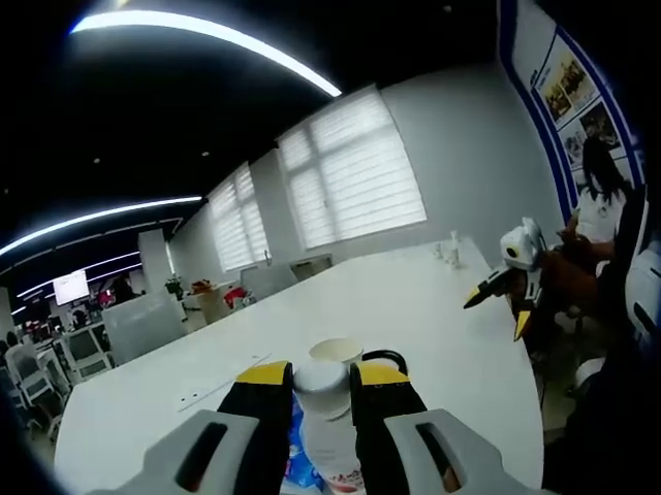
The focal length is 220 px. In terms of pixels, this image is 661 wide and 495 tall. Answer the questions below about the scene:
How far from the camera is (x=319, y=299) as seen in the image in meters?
0.931

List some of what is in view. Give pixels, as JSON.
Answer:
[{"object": "water bottle", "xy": [328, 439]}]

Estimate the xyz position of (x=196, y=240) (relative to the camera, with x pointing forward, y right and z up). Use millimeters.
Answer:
(4756, -3307, 511)

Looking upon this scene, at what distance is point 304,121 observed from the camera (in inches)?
101.44

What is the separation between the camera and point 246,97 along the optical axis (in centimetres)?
192.4

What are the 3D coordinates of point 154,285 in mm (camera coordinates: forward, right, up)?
(4181, -4370, -599)

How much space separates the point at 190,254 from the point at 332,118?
16.356 feet

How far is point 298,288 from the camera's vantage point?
1293mm

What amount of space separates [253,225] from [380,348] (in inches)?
136.81

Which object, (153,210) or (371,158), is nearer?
(371,158)

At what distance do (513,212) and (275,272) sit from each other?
2411 millimetres

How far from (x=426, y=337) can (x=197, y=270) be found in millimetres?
5937

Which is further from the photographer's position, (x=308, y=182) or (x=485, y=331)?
(x=308, y=182)

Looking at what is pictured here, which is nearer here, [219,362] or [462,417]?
[462,417]

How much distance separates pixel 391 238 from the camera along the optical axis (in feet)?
7.958

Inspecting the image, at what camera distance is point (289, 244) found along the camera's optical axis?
10.485 ft

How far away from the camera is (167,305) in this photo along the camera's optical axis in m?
0.885

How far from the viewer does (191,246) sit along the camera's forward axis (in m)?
4.999
